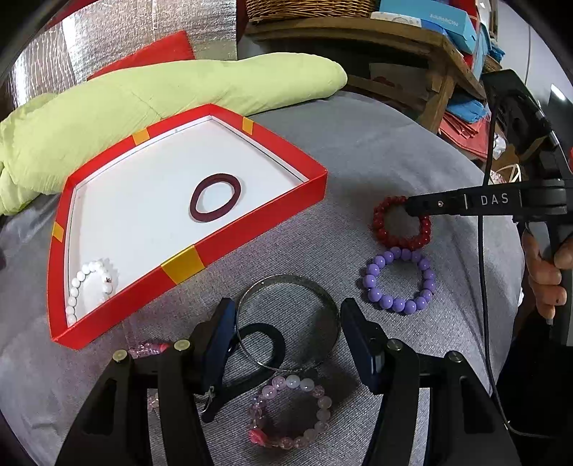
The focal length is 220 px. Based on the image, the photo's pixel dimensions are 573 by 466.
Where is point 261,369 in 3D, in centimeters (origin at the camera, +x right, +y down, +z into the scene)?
(-1.4, 7.0, 11.1)

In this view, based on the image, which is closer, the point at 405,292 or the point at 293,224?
the point at 405,292

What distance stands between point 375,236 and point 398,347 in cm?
11.3

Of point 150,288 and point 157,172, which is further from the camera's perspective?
point 157,172

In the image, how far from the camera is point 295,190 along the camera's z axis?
15.8 cm

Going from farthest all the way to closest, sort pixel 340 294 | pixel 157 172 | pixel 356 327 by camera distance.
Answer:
pixel 157 172, pixel 340 294, pixel 356 327

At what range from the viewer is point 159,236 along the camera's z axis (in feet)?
0.53

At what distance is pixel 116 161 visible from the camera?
0.24 meters

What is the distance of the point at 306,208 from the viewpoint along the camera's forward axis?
0.19 metres

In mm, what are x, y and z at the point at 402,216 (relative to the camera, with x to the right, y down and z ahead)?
(109, -28, 185)

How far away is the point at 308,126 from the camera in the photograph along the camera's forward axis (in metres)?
0.31

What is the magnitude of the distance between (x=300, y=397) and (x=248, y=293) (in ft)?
0.24

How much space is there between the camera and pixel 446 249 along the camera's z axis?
0.537 ft

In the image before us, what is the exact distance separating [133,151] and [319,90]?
14.67 inches

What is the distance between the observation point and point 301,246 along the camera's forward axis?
163 mm

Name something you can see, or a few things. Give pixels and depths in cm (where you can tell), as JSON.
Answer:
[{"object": "red bead bracelet", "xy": [380, 229]}, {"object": "red tray", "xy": [250, 229], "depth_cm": 15.5}, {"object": "metal bangle", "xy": [322, 297]}]

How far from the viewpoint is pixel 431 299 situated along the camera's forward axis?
0.440 feet

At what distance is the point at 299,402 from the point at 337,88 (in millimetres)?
547
